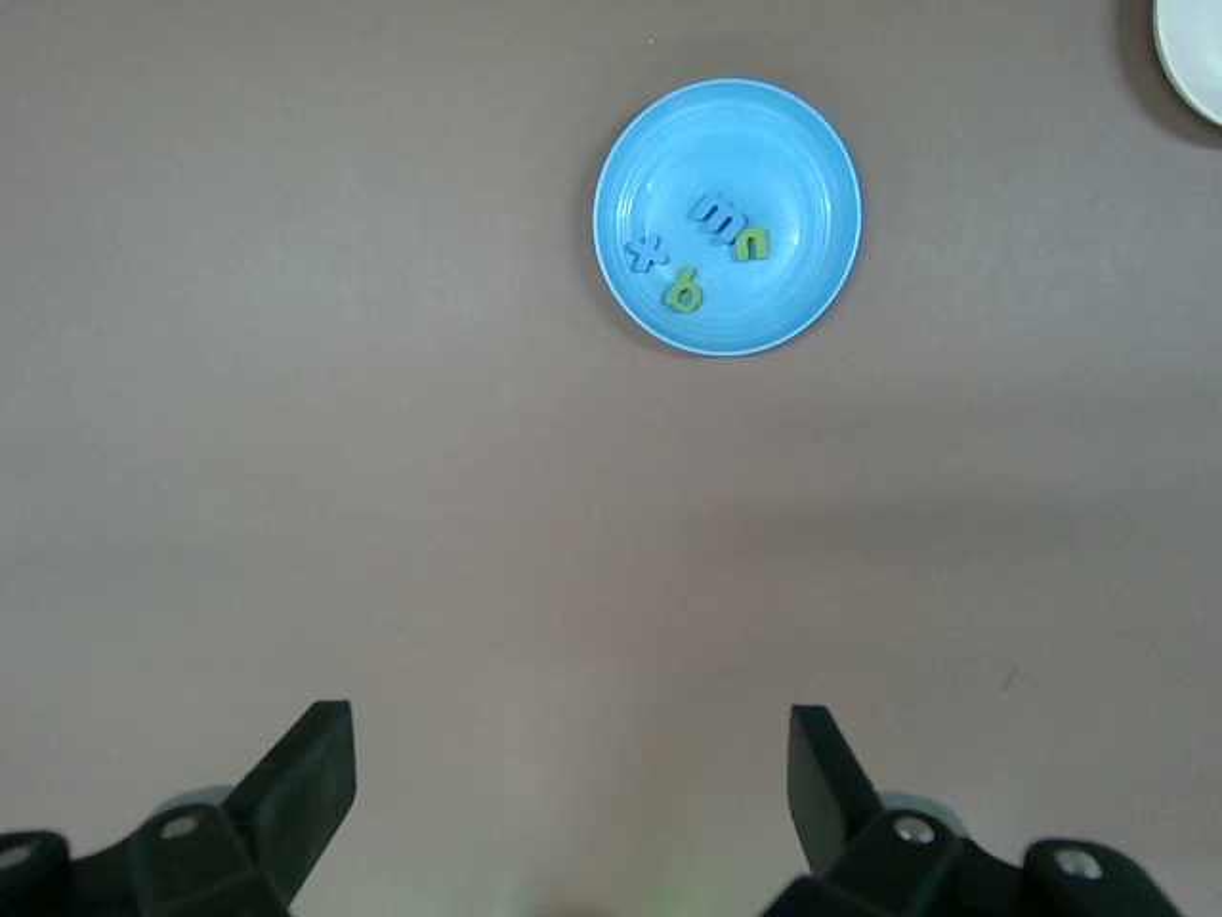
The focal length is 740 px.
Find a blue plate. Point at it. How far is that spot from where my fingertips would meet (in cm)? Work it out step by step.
Where the fingertips would meet: at (570, 746), depth: about 16.4 cm
Blue plate: at (728, 199), depth: about 56.6 cm
Forward = object depth - fingertip depth = 56.6 - 16.4 = 40.2 cm
Right of the fingertips: about 9.6 cm
Down from the fingertips: about -26.7 cm
Straight-line distance = sqrt(forward^2 + right^2 + down^2) = sqrt(40.2^2 + 9.6^2 + (-26.7)^2) = 49.2 cm
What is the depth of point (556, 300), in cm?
58.8
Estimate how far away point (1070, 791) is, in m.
0.65
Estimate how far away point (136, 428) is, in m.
0.61
